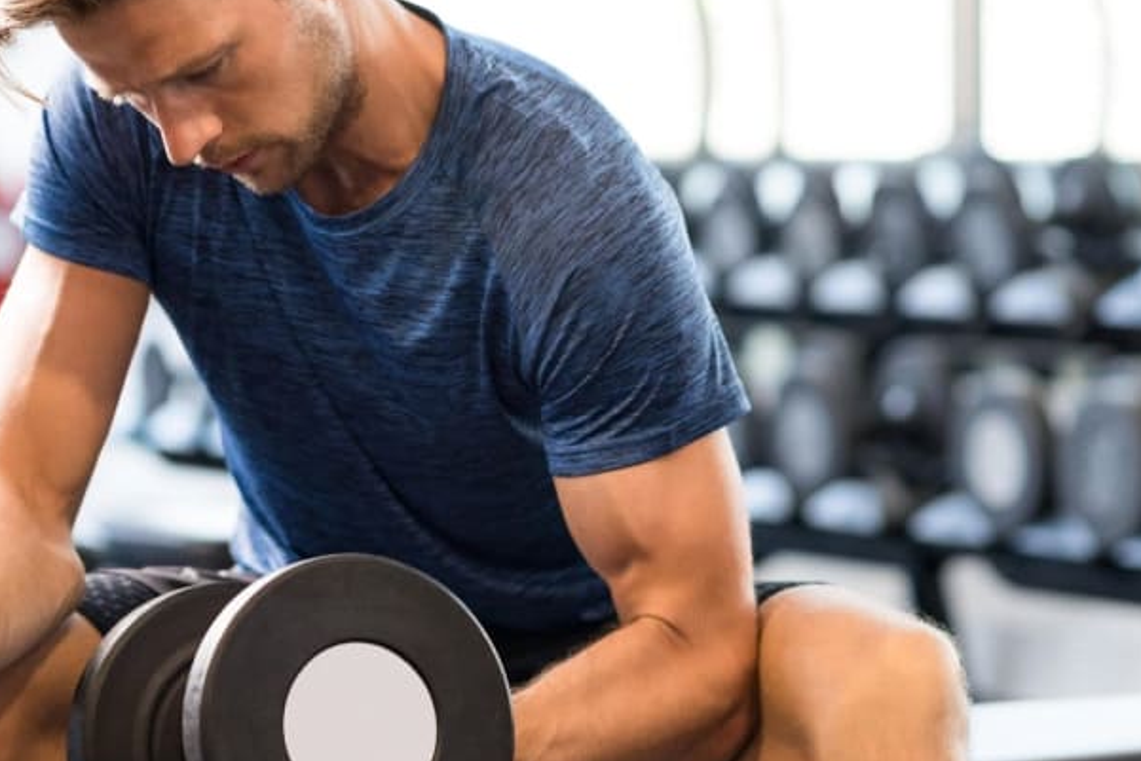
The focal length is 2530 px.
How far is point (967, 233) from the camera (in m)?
4.828
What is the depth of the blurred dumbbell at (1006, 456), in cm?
453.1
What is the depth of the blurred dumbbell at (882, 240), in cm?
496.5
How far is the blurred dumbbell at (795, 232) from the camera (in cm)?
509.8
